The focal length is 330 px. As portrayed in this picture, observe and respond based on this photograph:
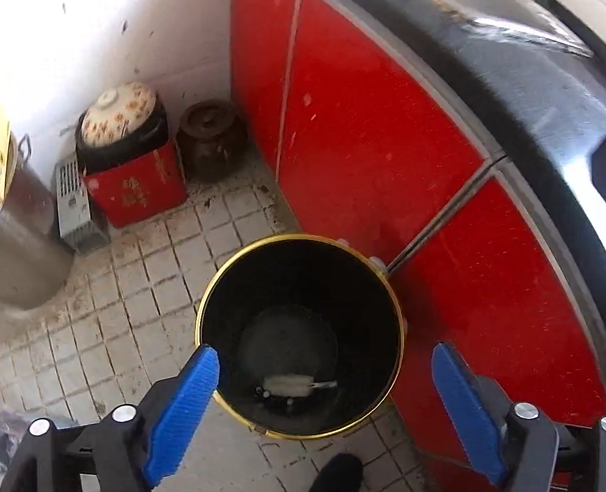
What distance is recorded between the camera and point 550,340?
8.76 inches

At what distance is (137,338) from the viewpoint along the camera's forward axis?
76.9 centimetres

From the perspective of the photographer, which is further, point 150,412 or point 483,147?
point 483,147

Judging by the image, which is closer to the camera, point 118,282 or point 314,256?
point 314,256

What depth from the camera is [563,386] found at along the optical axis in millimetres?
213

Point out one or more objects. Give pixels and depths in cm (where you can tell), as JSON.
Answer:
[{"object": "brown jar", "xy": [211, 139], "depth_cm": 82.8}, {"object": "steel drum", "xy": [8, 247]}, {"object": "ceramic pot", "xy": [124, 117], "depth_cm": 65.0}]

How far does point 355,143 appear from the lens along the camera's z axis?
1.399ft

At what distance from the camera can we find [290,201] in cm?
80.3

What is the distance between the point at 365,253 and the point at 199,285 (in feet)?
1.673

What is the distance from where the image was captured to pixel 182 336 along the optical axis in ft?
2.590

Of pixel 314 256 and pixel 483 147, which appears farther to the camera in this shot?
pixel 314 256

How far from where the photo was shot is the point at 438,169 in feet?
0.978

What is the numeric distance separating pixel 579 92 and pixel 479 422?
13.69 inches

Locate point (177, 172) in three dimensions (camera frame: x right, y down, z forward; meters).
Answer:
(-0.345, -0.203, 0.834)

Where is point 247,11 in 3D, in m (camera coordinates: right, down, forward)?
(-0.133, -0.525, 0.587)

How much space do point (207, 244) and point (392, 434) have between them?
28.73 inches

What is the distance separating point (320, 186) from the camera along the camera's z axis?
1.968 ft

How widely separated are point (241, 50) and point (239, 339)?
0.684 metres
